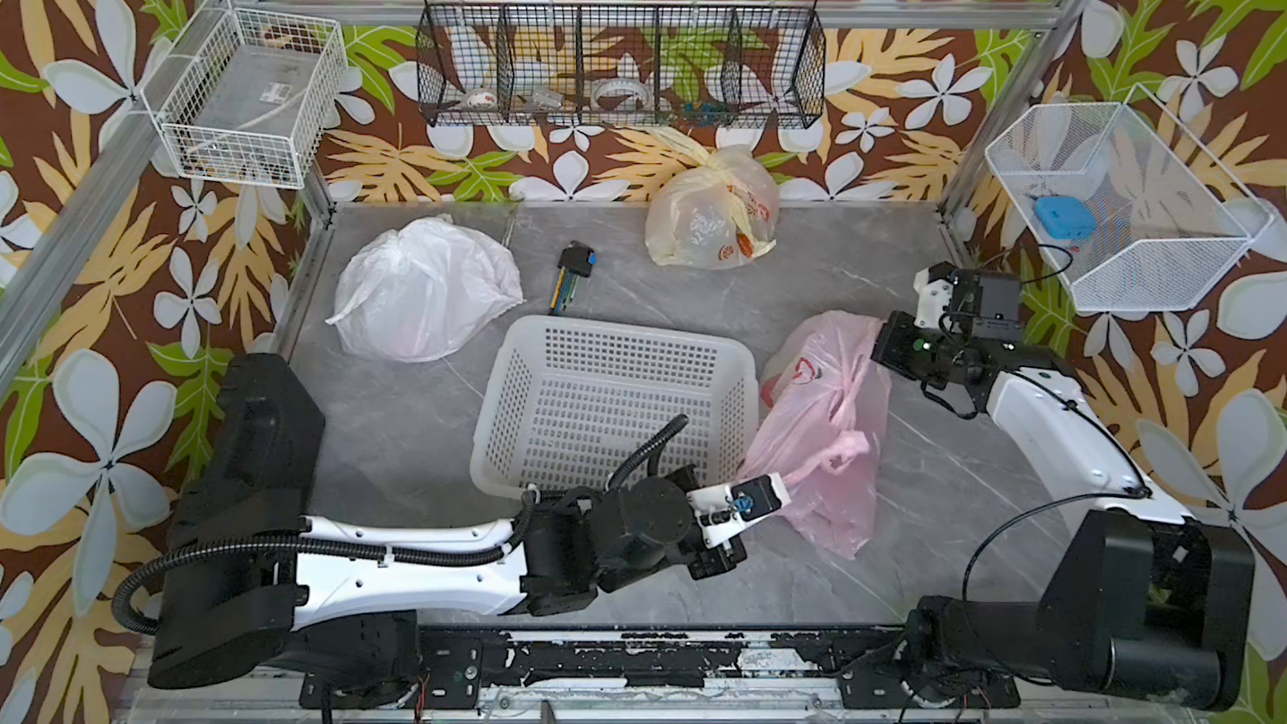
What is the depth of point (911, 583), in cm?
82.3
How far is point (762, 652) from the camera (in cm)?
77.6
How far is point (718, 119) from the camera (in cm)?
96.0
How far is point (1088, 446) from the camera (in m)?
0.505
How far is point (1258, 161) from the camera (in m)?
0.666
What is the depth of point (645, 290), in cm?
111.3
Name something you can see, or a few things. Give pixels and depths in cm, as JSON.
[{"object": "yellow orange-print plastic bag", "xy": [719, 213], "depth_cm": 106.8}, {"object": "small black connector with wires", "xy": [575, 263], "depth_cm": 112.4}, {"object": "aluminium frame post", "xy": [1023, 94], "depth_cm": 104.8}, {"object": "black base rail", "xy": [859, 667], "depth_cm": 74.1}, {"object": "blue object in basket", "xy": [1065, 216], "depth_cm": 84.7}, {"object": "white plastic bag", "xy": [457, 283], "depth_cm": 96.6}]
